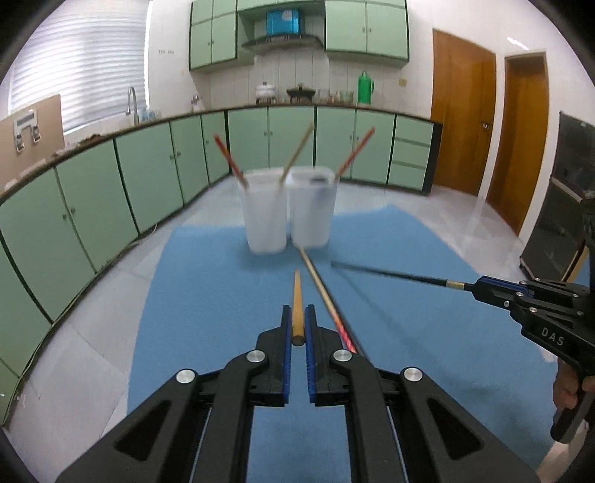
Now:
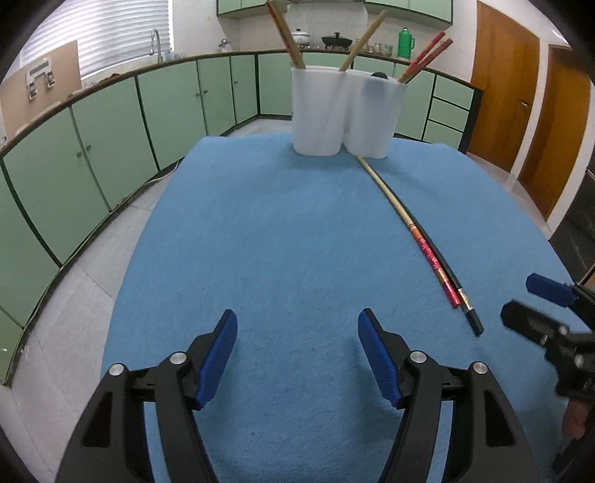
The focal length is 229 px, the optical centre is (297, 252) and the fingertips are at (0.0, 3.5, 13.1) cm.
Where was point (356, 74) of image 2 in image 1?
[294, 183]
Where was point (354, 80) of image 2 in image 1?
[292, 189]
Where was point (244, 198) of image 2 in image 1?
[209, 301]
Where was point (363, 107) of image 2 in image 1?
[302, 209]
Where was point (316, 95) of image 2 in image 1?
[261, 207]
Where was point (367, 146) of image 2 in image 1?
[309, 237]
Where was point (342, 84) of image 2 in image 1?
[282, 195]
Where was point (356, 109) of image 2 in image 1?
[297, 210]
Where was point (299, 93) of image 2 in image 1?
[248, 207]
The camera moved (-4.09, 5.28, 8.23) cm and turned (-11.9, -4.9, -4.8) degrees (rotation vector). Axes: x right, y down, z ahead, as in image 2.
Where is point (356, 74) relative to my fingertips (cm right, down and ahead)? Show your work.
Match in image 1: (294, 183)
Lens distortion: too large to triangulate
Estimated depth ≈ 20.1 cm
Right of the camera ≈ 7.0 cm
Down from the camera ≈ -21.1 cm
Offset = (right, down, depth) − fingertips = (7.0, -21.1, 20.1) − (0.0, 3.5, 13.1) = (7.0, -24.6, 7.0) cm
If I closed now, would that point be between the fingertips? no
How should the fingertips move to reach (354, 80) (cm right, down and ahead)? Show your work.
Match in image 1: (292, 189)
Lens distortion: too large to triangulate
Estimated depth ≈ 20.6 cm
Right of the camera ≈ 6.8 cm
Down from the camera ≈ -20.4 cm
Offset = (right, down, depth) − fingertips = (6.8, -20.4, 20.6) − (0.0, 3.5, 13.1) = (6.8, -23.9, 7.5) cm
If I closed now, would that point be between the fingertips? no
